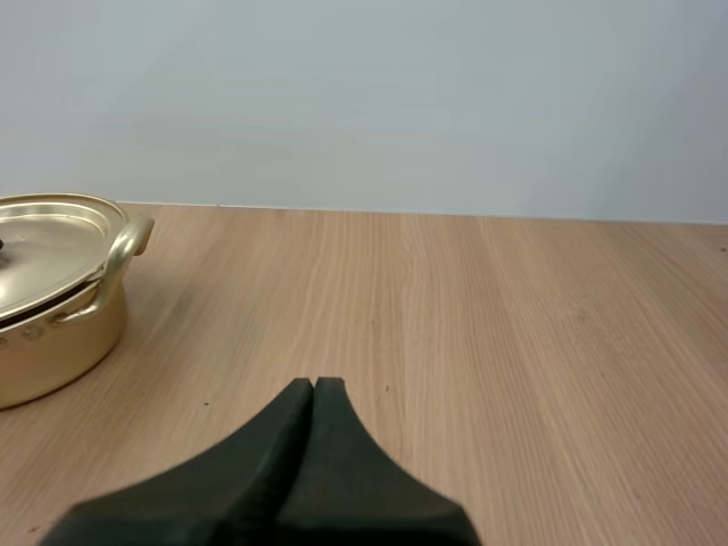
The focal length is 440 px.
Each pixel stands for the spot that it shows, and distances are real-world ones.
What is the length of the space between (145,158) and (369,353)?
0.33 meters

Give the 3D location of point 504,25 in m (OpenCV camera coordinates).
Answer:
(0.119, -0.219, 0.379)

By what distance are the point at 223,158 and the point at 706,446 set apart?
1.512ft

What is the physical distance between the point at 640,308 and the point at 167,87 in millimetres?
469

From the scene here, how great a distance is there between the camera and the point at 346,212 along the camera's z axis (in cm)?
48.5

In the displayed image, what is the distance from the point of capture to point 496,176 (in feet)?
1.50

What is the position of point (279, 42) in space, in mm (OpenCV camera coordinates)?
(-79, -212, 394)

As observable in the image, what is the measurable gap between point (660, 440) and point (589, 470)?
0.174ft

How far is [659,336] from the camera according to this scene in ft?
1.08

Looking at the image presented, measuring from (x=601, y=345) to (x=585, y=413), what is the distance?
0.07 metres

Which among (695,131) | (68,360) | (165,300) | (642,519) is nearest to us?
(642,519)

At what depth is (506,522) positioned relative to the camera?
21.6 cm

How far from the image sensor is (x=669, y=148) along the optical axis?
43.3cm

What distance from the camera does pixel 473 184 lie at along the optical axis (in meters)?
0.46

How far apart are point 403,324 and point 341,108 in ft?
0.73

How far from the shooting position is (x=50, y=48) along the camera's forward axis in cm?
40.4

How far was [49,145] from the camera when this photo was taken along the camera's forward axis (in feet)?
1.51

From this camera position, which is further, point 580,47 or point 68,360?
point 580,47

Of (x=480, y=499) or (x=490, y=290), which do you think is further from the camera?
(x=490, y=290)

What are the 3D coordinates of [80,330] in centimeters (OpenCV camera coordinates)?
(-17.5, 3.2, 26.7)

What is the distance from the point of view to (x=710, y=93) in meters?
0.40

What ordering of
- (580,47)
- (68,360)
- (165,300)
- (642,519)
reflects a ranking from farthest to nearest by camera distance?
(580,47) → (165,300) → (68,360) → (642,519)

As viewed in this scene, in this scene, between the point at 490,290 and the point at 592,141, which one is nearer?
the point at 490,290
